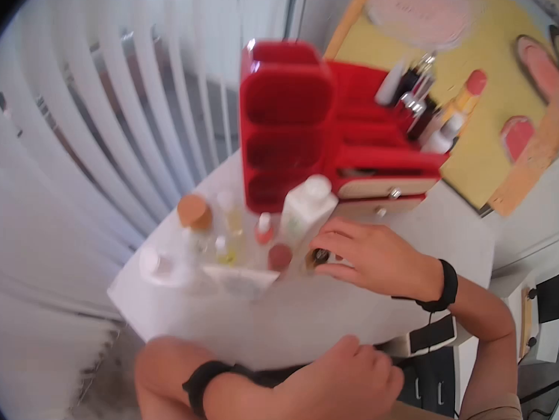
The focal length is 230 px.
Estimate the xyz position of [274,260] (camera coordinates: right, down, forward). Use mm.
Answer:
(-7, 65, 293)

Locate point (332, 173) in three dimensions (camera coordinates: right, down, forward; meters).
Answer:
(0.075, -0.052, 0.316)

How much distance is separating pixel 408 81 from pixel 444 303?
346mm

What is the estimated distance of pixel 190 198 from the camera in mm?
339

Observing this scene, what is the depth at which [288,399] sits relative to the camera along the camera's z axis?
11.0 cm

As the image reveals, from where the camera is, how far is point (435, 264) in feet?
0.720

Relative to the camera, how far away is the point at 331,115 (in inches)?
11.16

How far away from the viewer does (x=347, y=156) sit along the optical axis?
1.033ft

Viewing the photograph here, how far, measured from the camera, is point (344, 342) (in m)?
0.174

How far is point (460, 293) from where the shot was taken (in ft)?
0.712

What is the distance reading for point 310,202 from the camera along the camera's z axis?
26.5 cm

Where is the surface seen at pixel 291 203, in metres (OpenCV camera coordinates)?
(0.015, -0.008, 0.280)

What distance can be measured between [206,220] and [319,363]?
28.1 centimetres

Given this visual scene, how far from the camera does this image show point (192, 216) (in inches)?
13.16
